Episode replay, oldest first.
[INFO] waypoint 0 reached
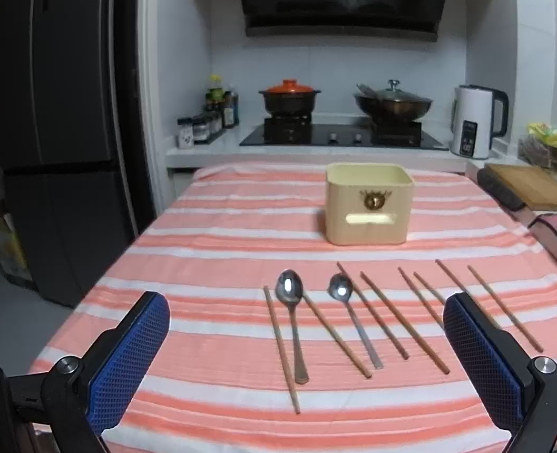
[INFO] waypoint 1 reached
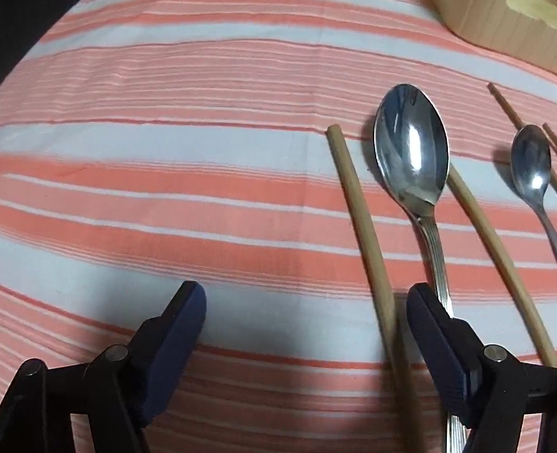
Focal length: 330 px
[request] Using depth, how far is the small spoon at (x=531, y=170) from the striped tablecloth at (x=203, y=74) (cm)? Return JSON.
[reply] {"estimate_cm": 20.2}
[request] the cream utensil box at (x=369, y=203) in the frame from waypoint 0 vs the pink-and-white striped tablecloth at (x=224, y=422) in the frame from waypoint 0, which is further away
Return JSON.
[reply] {"estimate": "cream utensil box"}
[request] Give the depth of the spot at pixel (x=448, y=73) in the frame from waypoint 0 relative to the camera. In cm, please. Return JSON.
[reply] {"estimate_cm": 133.1}
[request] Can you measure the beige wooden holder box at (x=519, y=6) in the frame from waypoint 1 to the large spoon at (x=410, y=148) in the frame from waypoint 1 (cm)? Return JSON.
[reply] {"estimate_cm": 19.7}
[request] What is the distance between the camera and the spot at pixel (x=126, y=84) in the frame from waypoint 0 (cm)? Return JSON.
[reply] {"estimate_cm": 93.4}
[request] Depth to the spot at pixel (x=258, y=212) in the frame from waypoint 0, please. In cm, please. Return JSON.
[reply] {"estimate_cm": 76.2}
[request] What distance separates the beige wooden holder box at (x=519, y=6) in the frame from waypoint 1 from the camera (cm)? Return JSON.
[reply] {"estimate_cm": 16.3}
